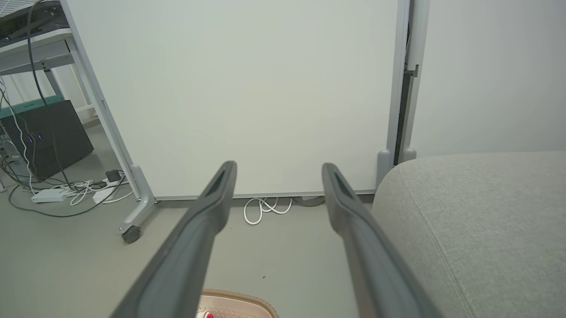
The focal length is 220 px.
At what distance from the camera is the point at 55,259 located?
77.2 cm

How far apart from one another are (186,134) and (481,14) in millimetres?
929

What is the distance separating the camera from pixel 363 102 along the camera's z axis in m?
0.653

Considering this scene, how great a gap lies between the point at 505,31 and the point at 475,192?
0.518 m

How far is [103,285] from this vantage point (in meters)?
0.655

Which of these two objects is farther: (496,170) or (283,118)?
(283,118)

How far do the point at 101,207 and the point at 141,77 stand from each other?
0.763m

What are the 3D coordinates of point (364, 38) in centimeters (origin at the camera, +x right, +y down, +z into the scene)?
(22.5, -32.5, 57.5)

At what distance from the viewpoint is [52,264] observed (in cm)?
75.6

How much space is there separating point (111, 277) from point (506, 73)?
1340mm

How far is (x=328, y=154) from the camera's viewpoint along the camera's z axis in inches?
29.52

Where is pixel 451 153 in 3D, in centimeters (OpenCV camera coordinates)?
(56.0, -1.8, 69.4)

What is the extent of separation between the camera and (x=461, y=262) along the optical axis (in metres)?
0.238

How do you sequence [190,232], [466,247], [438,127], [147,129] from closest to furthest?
1. [190,232]
2. [466,247]
3. [438,127]
4. [147,129]

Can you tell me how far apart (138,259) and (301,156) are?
0.675 metres

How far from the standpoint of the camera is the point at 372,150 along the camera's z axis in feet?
2.373

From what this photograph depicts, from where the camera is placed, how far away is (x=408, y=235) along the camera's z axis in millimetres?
325

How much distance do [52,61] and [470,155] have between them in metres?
1.491

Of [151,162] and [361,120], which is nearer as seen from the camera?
[361,120]

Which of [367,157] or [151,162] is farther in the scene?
[151,162]

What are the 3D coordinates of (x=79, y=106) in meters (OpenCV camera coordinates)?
(-2.257, -0.588, 2.343)

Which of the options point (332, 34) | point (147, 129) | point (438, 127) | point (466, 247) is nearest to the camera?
point (466, 247)

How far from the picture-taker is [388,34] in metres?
0.563
